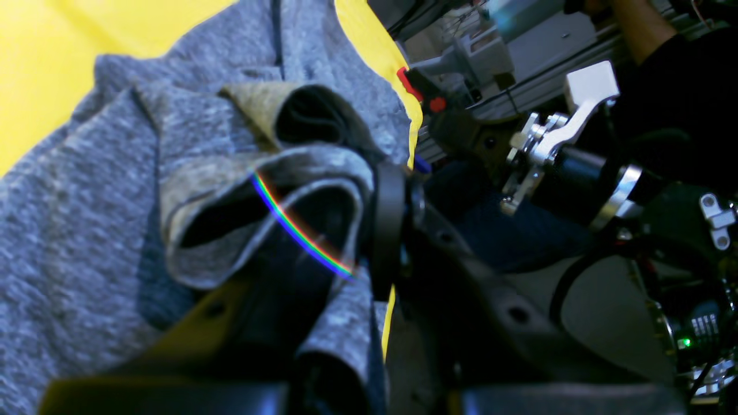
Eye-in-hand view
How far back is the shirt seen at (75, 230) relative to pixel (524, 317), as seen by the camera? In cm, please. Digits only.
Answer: 4.7
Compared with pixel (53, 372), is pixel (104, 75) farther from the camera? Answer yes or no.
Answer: Yes.
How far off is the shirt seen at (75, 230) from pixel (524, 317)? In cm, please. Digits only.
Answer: 14.4
